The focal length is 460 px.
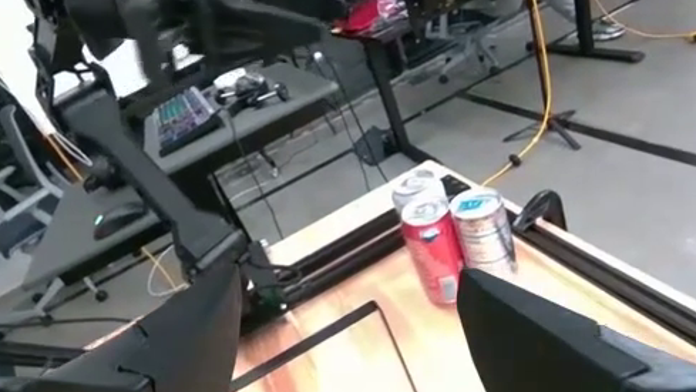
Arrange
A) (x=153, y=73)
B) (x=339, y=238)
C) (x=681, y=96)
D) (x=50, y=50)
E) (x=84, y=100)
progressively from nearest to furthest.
(x=153, y=73) < (x=50, y=50) < (x=84, y=100) < (x=339, y=238) < (x=681, y=96)

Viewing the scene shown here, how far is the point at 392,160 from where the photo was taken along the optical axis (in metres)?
2.858

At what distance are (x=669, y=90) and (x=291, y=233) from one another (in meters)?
2.096

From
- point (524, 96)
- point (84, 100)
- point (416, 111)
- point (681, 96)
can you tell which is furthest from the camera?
point (416, 111)

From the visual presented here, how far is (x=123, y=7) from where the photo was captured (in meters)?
0.323

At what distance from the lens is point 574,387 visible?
68mm

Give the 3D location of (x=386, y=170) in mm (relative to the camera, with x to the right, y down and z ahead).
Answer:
(224, -152, 2781)

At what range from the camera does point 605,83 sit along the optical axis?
9.063 ft

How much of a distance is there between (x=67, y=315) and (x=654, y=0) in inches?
179.83

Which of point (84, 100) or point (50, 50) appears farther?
point (84, 100)

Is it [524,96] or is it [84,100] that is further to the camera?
[524,96]

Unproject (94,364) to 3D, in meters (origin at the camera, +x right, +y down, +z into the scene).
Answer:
(-0.033, 0.022, 0.058)

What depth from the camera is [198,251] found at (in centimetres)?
55.0

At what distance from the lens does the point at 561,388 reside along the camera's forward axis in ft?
0.233

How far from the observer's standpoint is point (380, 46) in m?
2.525

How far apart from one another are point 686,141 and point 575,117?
578mm

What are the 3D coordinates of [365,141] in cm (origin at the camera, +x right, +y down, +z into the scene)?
(10.8, -36.1, 311.2)

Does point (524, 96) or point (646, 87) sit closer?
point (646, 87)

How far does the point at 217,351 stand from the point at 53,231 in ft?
4.118

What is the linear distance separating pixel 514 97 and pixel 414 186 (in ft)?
8.838

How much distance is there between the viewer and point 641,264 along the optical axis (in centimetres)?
158.2

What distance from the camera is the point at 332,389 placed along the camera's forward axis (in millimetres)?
513

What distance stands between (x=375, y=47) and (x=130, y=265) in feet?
6.718
